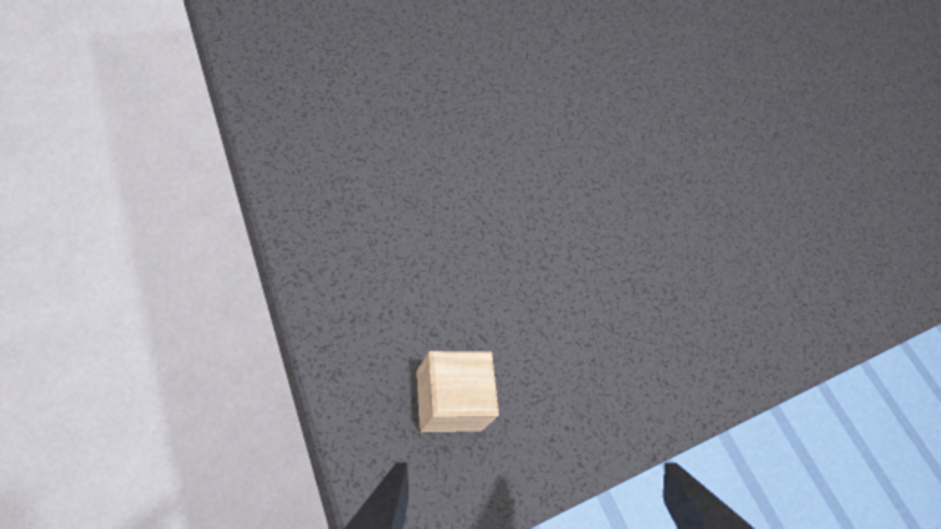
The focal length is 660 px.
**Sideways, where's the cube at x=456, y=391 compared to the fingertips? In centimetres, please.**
left: 2.3 cm

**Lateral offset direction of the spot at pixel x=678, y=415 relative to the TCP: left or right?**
right

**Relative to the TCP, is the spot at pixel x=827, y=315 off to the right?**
yep

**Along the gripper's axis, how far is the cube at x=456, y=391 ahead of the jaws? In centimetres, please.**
7.7 cm

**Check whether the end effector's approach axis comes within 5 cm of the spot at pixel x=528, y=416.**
yep

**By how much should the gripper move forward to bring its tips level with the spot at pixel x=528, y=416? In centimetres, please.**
10.5 cm

